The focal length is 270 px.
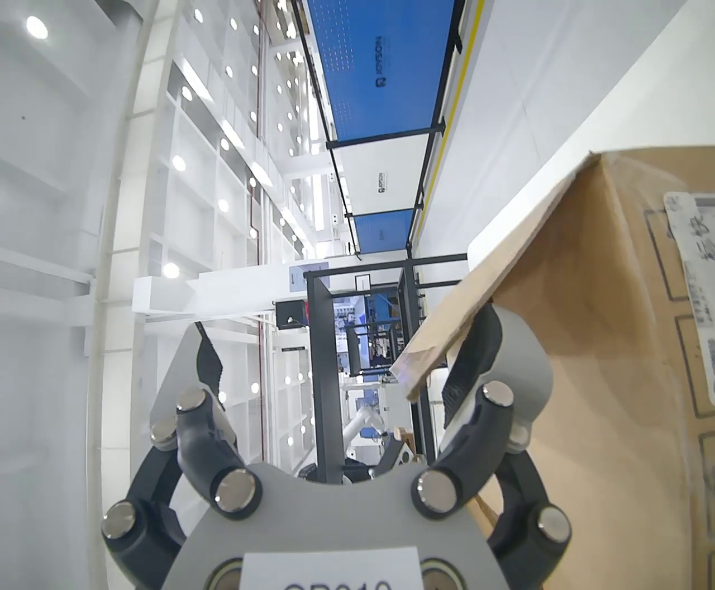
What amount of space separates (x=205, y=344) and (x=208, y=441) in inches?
1.77

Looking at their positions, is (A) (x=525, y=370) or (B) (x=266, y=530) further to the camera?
(A) (x=525, y=370)

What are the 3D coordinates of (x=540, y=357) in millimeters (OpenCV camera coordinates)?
(55, 19, 77)

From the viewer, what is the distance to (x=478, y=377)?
0.079 meters

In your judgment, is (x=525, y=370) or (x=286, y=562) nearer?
(x=286, y=562)

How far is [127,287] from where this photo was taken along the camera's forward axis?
3.040 m

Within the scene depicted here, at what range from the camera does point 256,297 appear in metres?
3.531

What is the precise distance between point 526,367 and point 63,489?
4.407 meters

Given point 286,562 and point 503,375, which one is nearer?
point 286,562

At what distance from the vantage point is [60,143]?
9.135 feet

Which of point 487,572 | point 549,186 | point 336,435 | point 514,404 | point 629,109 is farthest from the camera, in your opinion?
point 336,435

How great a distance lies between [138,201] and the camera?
317.8cm

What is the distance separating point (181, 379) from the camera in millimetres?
87

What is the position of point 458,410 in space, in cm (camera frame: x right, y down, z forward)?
(3.1, 3.5, 7.8)

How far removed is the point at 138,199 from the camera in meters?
3.182

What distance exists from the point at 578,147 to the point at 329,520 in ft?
1.329

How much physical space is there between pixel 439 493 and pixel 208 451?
5.4 centimetres

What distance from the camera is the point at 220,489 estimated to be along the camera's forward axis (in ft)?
0.182

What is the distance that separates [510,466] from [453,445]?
2.4cm

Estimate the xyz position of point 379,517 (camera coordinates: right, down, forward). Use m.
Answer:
(0.006, 0.045, 0.053)

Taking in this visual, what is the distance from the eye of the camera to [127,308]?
120.15 inches

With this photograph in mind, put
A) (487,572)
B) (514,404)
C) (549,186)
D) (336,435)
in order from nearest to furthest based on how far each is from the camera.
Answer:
(487,572), (514,404), (549,186), (336,435)
